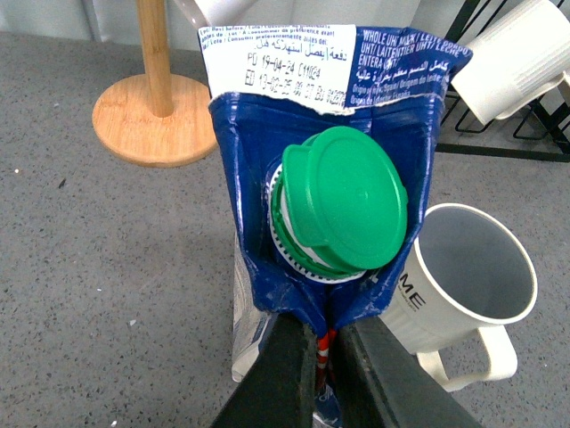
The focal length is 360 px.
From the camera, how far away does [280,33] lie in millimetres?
88

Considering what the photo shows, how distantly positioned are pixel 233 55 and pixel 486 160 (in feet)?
1.457

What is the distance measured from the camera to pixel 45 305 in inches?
9.55

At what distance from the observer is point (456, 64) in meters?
0.087

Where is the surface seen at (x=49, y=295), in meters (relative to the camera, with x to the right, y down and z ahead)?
(-0.165, 0.053, 0.246)

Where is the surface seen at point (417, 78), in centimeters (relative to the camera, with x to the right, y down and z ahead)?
(3.3, -3.5, 8.8)

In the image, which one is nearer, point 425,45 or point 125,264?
point 425,45

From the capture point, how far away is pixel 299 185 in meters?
0.073

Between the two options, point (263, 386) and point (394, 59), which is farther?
point (394, 59)

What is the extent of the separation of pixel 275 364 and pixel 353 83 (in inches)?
2.78

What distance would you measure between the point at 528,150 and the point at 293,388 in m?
0.534

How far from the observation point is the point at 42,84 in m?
0.364

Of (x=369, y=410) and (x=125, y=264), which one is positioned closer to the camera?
(x=369, y=410)

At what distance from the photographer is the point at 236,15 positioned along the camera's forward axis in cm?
29.0

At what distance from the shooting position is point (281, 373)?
6.4 centimetres

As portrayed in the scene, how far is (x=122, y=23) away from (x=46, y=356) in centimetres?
36.5

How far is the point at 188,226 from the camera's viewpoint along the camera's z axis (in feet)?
0.989
